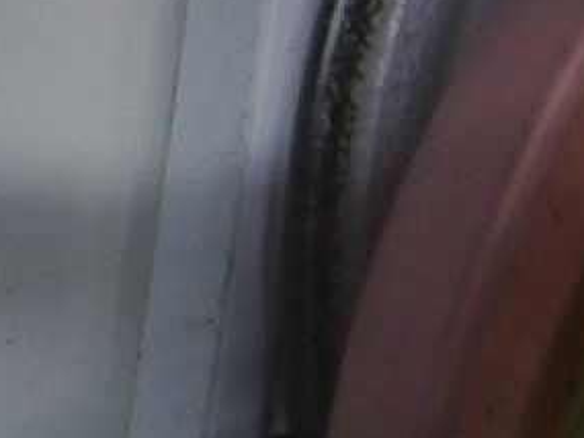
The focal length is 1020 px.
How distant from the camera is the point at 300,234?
0.127m

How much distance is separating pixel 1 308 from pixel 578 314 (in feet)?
0.301

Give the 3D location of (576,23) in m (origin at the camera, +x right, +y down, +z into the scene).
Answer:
(0.025, -0.017, 0.088)

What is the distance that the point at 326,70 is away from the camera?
123 millimetres

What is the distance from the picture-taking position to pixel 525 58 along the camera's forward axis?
0.301ft

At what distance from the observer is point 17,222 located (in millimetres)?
165

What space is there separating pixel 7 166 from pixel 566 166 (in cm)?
8.8

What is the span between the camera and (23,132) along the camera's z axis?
16.3 cm

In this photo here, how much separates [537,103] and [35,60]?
98 mm

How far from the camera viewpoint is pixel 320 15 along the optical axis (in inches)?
4.86

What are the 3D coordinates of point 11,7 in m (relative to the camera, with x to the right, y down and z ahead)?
(-0.042, -0.032, 0.160)

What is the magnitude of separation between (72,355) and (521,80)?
0.105m

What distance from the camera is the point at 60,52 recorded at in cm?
16.4

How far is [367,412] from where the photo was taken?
9.8cm

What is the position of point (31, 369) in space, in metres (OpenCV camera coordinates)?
(-0.042, 0.025, 0.170)

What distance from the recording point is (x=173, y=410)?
0.142 metres
